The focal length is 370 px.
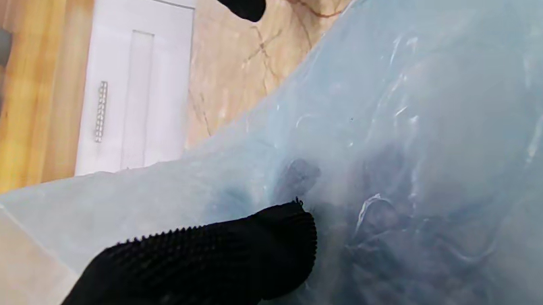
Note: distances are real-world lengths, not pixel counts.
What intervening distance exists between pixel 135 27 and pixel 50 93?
0.14 metres

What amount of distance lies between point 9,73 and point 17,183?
0.407ft

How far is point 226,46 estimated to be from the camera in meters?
0.38

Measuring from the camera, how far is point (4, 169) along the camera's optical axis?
37.4cm

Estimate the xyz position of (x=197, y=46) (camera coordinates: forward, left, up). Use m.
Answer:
(0.481, 0.095, 0.135)

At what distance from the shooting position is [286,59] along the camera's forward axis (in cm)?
27.1

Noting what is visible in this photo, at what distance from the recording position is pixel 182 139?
18.83 inches

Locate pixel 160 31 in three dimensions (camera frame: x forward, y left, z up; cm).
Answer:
(50.4, 15.0, 16.3)

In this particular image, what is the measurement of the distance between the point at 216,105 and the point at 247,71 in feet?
0.22

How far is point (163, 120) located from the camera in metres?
0.48

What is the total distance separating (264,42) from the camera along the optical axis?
30.9 centimetres

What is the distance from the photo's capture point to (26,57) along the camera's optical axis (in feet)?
1.37

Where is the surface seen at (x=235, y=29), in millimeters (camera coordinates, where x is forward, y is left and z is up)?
(373, 36, 121)

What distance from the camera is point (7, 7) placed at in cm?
41.8

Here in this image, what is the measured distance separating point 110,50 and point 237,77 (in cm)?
22.0

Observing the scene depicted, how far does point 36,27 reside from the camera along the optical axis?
0.43 metres
